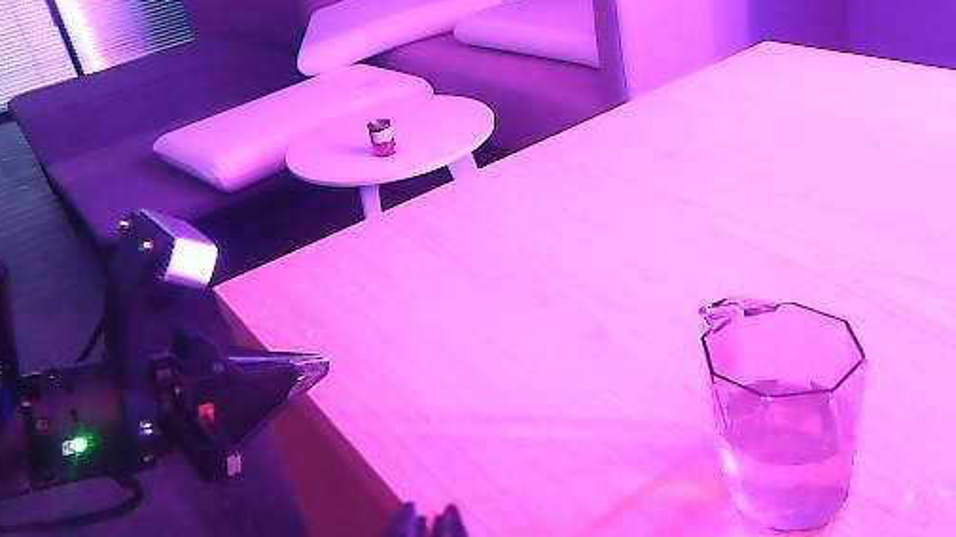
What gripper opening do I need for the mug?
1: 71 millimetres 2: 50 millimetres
1
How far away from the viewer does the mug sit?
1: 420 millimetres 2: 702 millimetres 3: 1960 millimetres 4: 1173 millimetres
1
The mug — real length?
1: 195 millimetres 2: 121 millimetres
2
